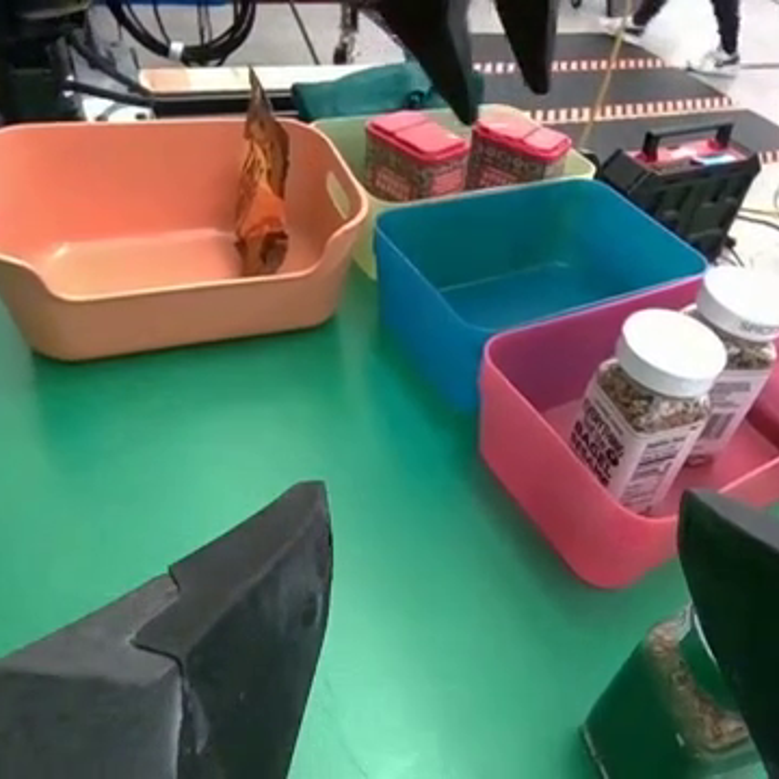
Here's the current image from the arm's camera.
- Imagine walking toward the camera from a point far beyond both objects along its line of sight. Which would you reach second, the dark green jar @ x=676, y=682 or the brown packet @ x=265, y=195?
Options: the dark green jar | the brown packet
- the dark green jar
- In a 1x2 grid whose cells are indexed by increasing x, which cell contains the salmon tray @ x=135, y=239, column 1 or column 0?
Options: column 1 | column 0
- column 0
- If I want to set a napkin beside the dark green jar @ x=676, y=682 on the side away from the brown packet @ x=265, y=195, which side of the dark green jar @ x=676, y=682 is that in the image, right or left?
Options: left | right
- right
